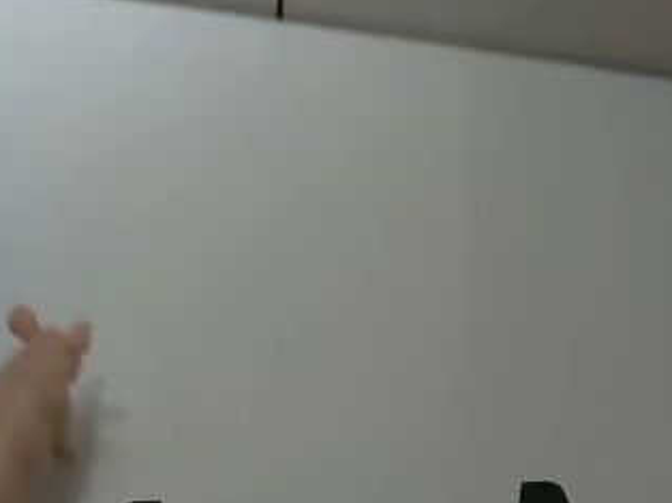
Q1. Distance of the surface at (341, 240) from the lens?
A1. about 0.419 m

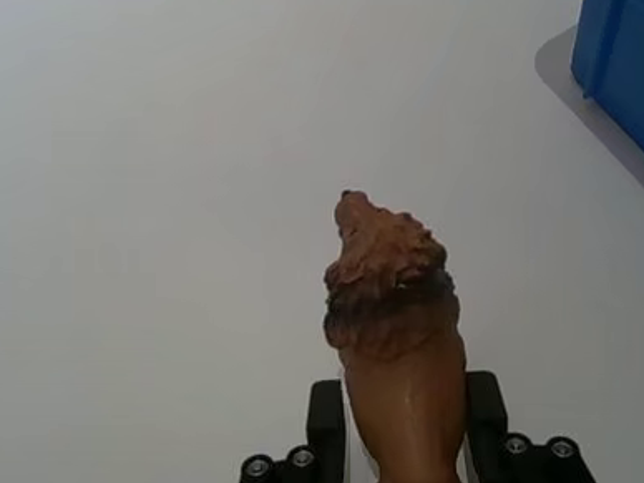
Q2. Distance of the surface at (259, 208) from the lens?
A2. about 0.234 m

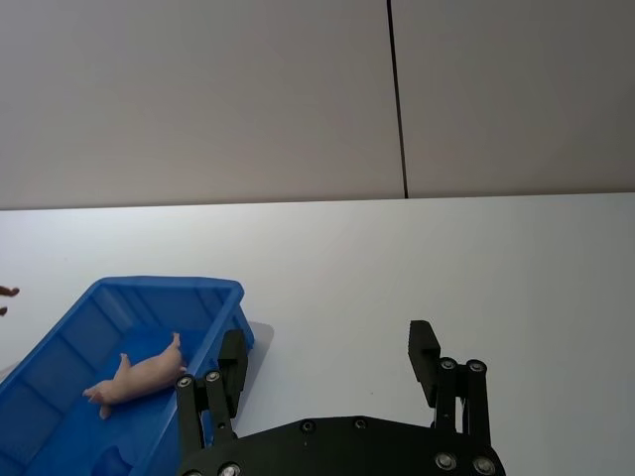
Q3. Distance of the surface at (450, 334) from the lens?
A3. about 0.363 m

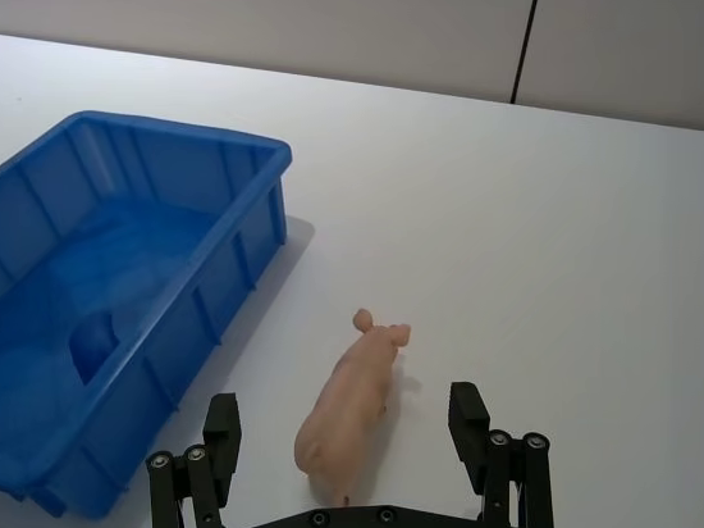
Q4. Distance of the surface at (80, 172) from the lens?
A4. about 0.376 m

